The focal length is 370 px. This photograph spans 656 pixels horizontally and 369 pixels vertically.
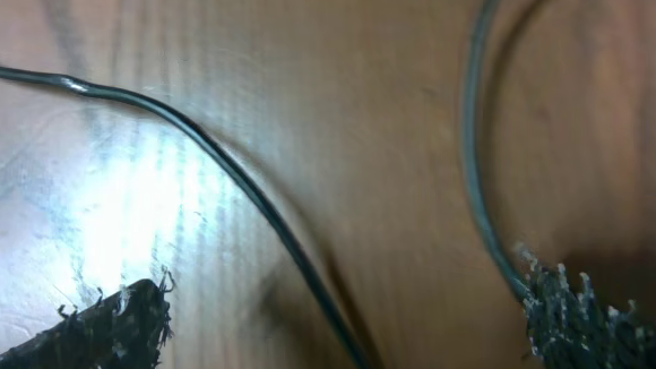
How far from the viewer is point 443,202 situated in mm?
129

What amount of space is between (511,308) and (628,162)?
6.6 centimetres

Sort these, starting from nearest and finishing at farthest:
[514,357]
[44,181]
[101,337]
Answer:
[101,337] → [514,357] → [44,181]

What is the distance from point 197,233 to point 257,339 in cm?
4.3

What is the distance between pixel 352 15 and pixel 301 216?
79 millimetres

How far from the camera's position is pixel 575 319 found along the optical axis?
2.96 inches

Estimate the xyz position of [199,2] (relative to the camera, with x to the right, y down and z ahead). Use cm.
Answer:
(-5.1, -7.3, 14.6)

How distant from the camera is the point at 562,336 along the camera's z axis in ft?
0.264

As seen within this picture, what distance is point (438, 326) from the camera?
0.409 ft

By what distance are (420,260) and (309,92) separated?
73 millimetres

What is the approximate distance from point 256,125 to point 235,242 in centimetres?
4.4

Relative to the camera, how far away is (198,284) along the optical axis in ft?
0.435

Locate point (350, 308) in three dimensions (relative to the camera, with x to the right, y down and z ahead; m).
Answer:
(0.008, 0.043, 0.128)

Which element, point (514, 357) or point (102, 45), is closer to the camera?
point (514, 357)

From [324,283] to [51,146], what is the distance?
11.8cm

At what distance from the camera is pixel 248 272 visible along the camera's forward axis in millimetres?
132

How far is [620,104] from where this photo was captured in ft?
0.420

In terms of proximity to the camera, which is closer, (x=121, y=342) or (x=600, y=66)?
(x=121, y=342)

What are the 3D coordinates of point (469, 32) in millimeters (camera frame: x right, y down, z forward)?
(53, -57, 135)

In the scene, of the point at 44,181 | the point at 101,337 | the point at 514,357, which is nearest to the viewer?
the point at 101,337

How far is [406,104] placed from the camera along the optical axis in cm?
13.4

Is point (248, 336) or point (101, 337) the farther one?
point (248, 336)

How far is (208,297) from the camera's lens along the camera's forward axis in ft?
0.432
